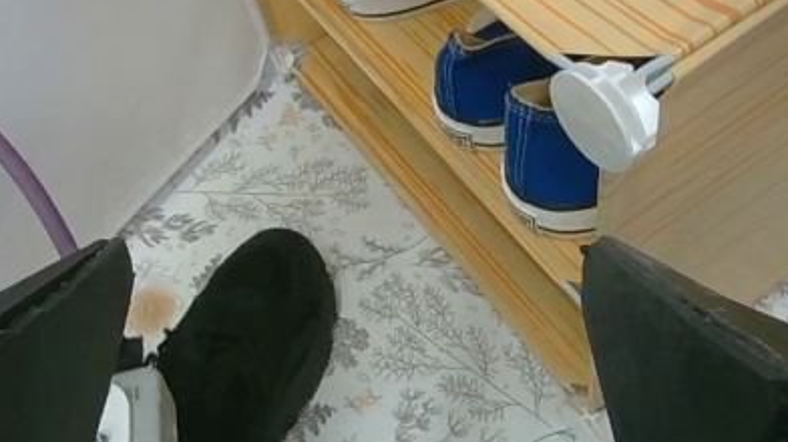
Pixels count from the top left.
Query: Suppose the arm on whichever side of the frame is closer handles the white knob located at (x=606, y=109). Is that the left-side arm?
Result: no
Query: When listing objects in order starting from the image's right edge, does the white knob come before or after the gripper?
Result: before
